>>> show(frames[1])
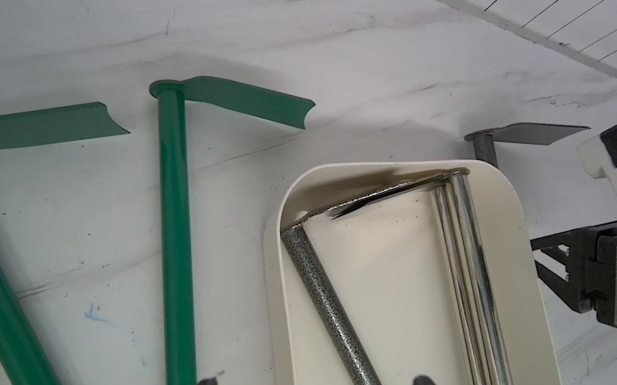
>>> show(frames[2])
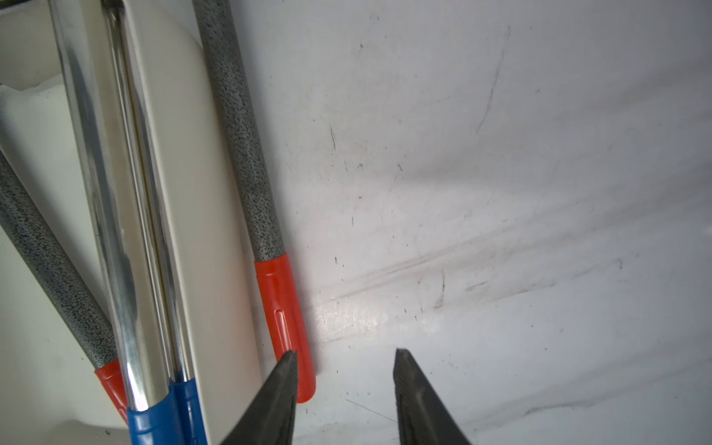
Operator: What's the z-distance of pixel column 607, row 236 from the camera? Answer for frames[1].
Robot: 10.8 in
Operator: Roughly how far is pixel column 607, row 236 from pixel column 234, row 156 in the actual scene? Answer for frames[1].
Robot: 12.2 in
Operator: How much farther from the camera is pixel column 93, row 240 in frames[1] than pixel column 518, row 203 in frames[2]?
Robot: 3.9 in
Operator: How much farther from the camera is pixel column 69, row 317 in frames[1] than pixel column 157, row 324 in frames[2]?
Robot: 3.8 in
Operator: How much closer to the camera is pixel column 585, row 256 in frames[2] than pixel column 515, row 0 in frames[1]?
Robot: 13.8 in
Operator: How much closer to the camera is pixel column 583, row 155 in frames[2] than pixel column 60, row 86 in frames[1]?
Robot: 4.8 in
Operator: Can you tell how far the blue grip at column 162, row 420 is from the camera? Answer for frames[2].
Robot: 6.2 in
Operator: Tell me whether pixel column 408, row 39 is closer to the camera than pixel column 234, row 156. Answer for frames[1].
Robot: no
